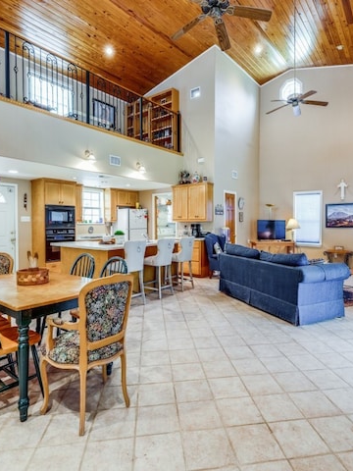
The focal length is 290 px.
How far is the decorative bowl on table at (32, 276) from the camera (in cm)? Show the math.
Endpoints: (16, 277), (49, 276)
Real size ≈ 28.5 cm
Size in pixels = sqrt((49 - 16)^2 + (277 - 276)^2) = 33 px
Distance from the camera = focal length * real size / size in pixels = 290 * 28.5 / 33 = 250.5 cm
